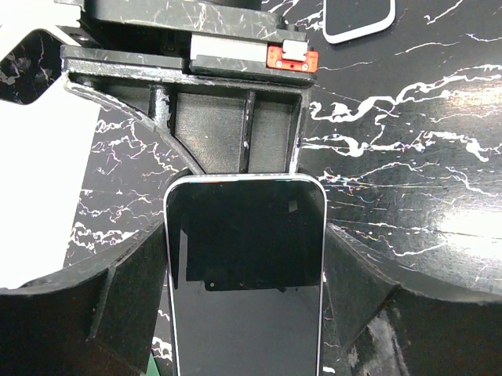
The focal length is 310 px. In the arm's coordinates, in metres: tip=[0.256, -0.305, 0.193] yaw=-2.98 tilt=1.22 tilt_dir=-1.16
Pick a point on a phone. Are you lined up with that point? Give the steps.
Phone: at (245, 267)
Spot straight below the gripper: (248, 230)
Offset right in the picture ≈ 0.003 m
Offset up in the picture ≈ -0.018 m
Picture right, in the arm's axes = (cos(yaw), sin(yaw)) = (cos(-2.98), sin(-2.98)) = (-0.987, -0.161)
Picture up, in the arm's axes = (-sin(yaw), cos(yaw)) = (0.161, -0.987)
Move = offset right × picture right + offset up × picture up = 0.003 × (-0.987, -0.161) + (-0.018) × (0.161, -0.987) = (-0.006, 0.017) m
New position = tip + move = (0.256, -0.305) + (-0.006, 0.017) = (0.250, -0.288) m
Length of the move = √((-0.006)² + 0.017²) = 0.018 m
Lined up (within 0.02 m)? 0.018 < 0.02, so yes
